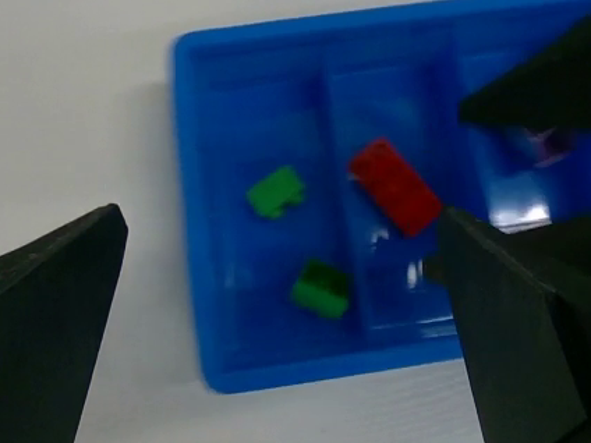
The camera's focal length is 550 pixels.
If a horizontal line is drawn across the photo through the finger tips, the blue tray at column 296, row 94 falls above it.
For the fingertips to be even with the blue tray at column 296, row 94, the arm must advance 7.9in.
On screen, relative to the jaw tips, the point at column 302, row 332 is lower.
